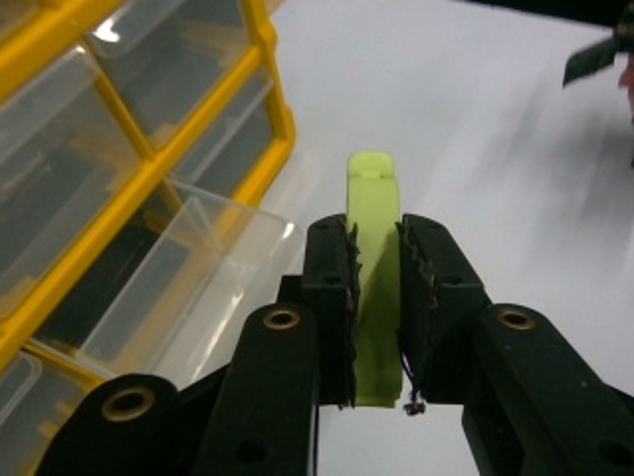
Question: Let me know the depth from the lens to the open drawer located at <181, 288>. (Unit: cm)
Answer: 30.5 centimetres

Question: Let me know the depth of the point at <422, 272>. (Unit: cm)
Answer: 7.8 centimetres

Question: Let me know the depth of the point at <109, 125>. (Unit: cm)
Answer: 23.3 centimetres

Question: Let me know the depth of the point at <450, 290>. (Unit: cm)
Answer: 7.1 centimetres

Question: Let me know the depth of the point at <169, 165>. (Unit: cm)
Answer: 27.5 centimetres

